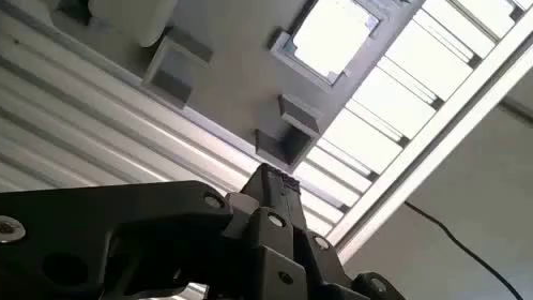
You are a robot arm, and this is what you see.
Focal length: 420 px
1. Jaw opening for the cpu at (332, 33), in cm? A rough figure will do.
4 cm
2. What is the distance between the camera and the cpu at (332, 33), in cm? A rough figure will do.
29 cm
